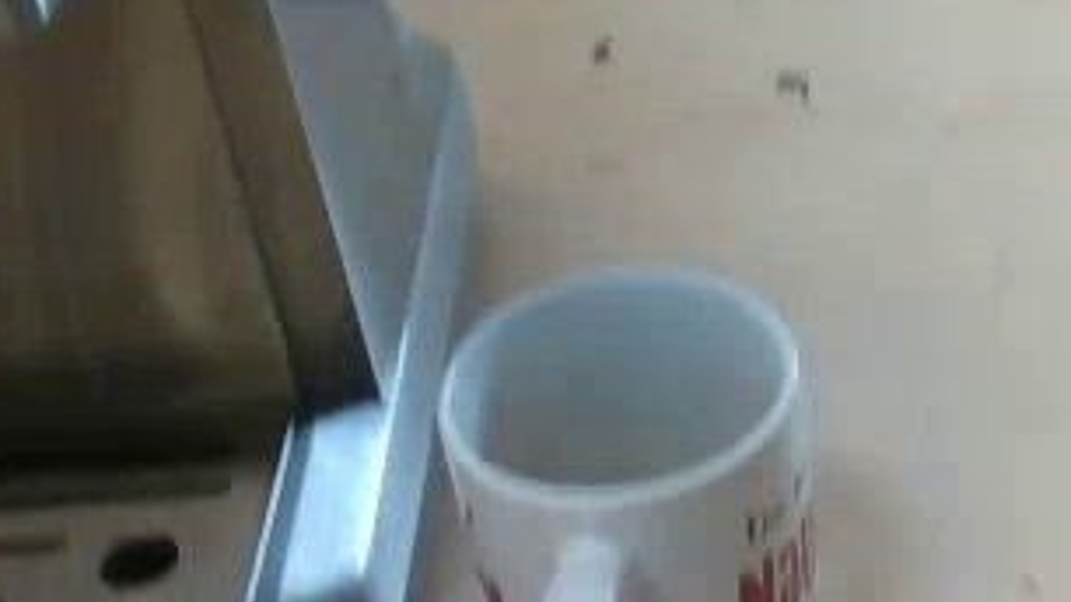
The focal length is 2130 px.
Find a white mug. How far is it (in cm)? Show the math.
Position in the image: (631, 505)
Edges: (484, 595), (815, 506)
Span in the image = sqrt((815 - 484)**2 + (595 - 506)**2) = 343 px
Real span ~ 7.9 cm
Distance from the camera = focal length * real span / span in the image = 2130 * 7.9 / 343 = 49.1 cm
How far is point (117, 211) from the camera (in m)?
0.517
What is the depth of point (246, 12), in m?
0.485
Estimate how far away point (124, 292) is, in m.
0.533
